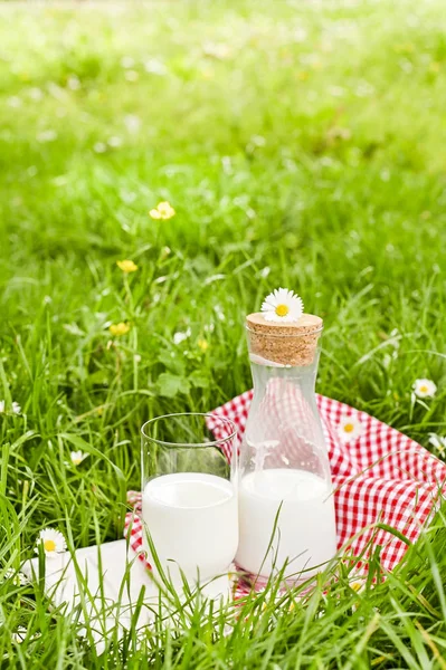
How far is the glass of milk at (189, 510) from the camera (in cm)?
149.1
